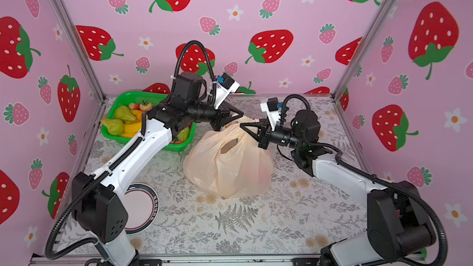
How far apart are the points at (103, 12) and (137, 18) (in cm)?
12.2
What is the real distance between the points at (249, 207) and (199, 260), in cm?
24.2
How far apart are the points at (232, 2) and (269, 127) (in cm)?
50.7
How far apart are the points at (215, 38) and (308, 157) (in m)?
0.622
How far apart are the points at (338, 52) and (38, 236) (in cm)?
134.5
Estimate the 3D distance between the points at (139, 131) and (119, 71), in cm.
71.6
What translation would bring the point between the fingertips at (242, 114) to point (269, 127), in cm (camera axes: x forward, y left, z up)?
-0.2, -7.9, -3.7
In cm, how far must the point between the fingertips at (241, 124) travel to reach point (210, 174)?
19.5
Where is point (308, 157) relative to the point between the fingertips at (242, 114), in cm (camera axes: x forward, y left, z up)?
-7.9, -16.4, -11.5
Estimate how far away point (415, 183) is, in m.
0.805
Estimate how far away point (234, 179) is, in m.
0.819
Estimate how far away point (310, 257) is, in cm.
77.9
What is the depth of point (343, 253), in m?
0.618
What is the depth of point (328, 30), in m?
1.020
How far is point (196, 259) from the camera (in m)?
0.788
